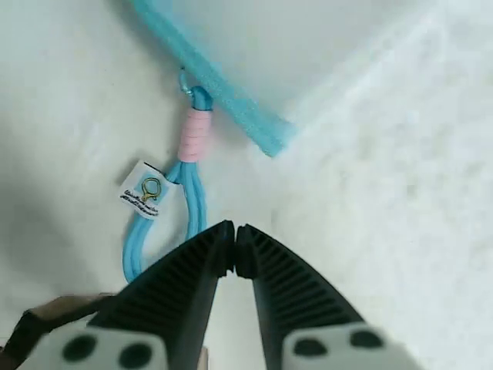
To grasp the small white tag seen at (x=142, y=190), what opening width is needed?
2.5 centimeters
